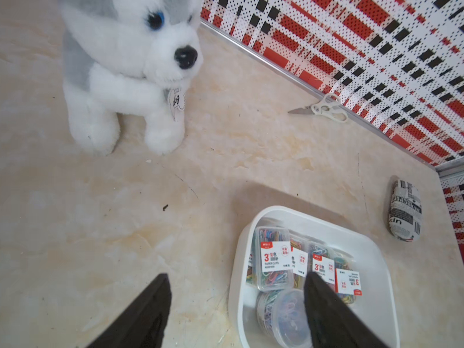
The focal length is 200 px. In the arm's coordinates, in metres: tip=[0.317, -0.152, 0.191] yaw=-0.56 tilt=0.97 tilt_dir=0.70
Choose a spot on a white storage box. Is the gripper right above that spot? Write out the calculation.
White storage box: pixel (373, 307)
Spot straight below the gripper: (177, 273)
Offset right in the picture ≈ 0.288 m
Offset up in the picture ≈ -0.045 m
Picture right, in the arm's axes = (cos(yaw), sin(yaw)) = (cos(-0.56), sin(-0.56)) = (0.847, -0.531)
Picture up, in the arm's axes = (-sin(yaw), cos(yaw)) = (0.531, 0.847)
Move = offset right * picture right + offset up * picture up = 0.288 * (0.847, -0.531) + (-0.045) * (0.531, 0.847) = (0.220, -0.191) m
Goal = tip + move = (0.317, -0.152) + (0.220, -0.191) = (0.537, -0.343) m
Length of the move = sqrt(0.220^2 + (-0.191)^2) = 0.291 m
Lined up (within 0.02 m)? 0.291 >= 0.02, so no
